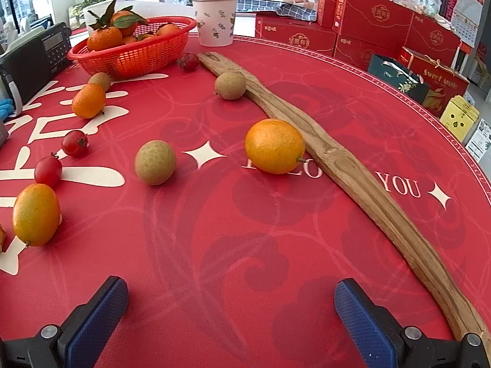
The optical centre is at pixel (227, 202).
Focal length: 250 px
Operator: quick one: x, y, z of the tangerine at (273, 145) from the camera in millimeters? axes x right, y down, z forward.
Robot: (24, -35, 137)
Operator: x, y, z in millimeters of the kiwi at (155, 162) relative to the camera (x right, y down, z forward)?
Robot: (-43, -26, 138)
